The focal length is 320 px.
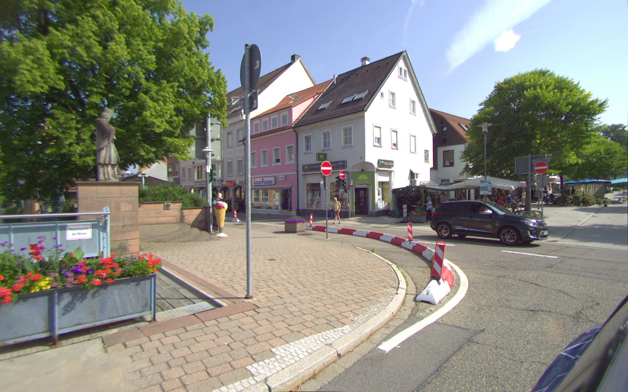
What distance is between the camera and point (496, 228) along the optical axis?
39.3 feet

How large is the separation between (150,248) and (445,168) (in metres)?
32.0

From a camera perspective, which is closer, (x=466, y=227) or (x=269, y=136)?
(x=466, y=227)

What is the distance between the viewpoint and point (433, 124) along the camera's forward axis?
31.6m

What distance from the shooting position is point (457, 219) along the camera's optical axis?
13162 millimetres

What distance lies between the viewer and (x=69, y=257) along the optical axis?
20.8 feet

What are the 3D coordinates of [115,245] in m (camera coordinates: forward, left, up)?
(7.25, 4.33, -1.14)

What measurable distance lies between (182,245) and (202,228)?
6586 millimetres

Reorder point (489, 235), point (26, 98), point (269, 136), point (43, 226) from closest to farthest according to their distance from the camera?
point (43, 226) < point (489, 235) < point (26, 98) < point (269, 136)

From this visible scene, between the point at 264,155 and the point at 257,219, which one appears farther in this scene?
the point at 264,155

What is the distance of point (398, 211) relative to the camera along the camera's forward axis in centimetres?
2386

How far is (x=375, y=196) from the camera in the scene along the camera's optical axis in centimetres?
2440

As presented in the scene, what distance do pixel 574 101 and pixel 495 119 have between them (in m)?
4.13

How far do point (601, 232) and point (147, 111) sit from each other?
20522 millimetres

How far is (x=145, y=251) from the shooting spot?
7.76 metres

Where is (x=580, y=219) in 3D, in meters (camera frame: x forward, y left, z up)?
(19.97, -16.64, -1.63)

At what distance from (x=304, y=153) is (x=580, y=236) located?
19545 millimetres

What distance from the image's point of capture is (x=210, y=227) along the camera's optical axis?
54.8ft

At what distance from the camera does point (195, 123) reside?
16799mm

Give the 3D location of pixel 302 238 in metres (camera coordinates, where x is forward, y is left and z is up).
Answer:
(13.12, 0.30, -1.81)

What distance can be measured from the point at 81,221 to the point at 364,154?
1925 centimetres

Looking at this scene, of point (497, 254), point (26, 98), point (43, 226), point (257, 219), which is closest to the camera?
point (43, 226)

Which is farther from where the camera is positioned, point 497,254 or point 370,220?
point 370,220
